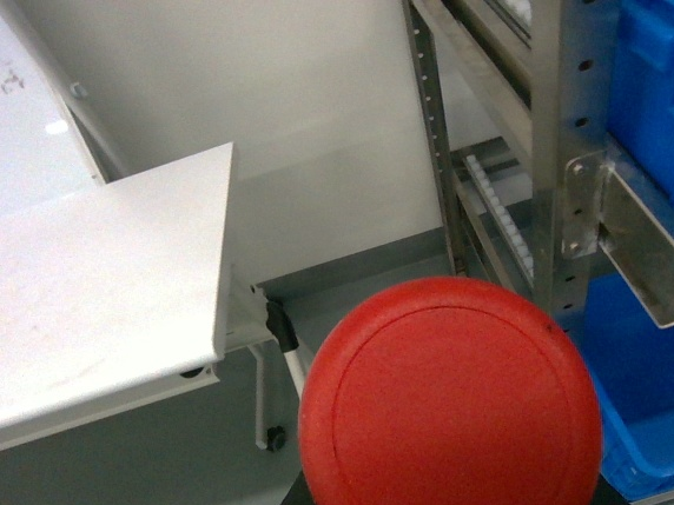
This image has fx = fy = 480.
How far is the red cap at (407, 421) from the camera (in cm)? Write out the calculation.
Physical size ≈ 3.9 cm
Opposite edges: (299, 421), (599, 421)
Size in the image = 599 − 299 = 300 px
Depth = focal length × physical size ÷ size in the image = 480 × 3.9 ÷ 300 = 6.2 cm
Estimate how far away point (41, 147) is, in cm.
81.8
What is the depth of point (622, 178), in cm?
43.2
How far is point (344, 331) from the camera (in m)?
0.065
